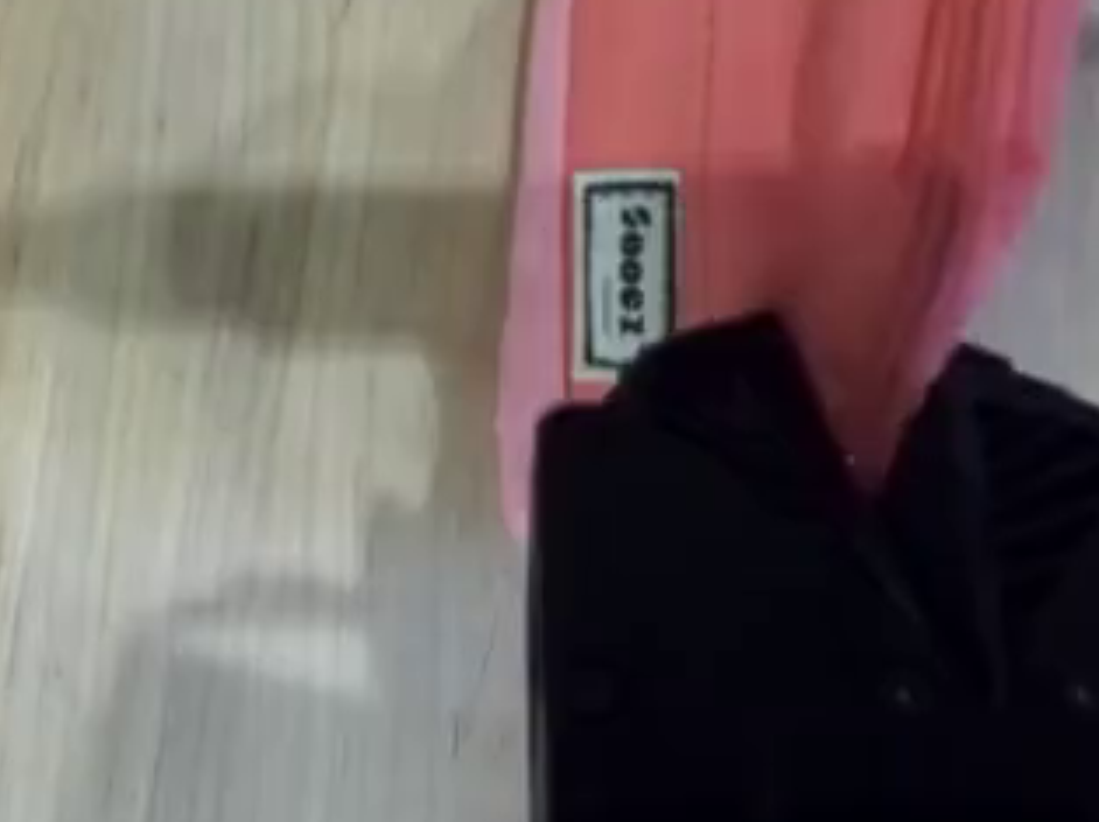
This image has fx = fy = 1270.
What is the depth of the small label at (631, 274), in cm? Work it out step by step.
Physical size ≈ 1.8 cm
Edge pixels: (575, 274), (673, 274)
Apparent size = 673 − 575 = 98 px
Distance from the camera = focal length × physical size ÷ apparent size = 1270 × 1.8 ÷ 98 = 23.3 cm
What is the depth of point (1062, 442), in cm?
16.7
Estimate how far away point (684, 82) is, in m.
0.218
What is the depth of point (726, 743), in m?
0.109
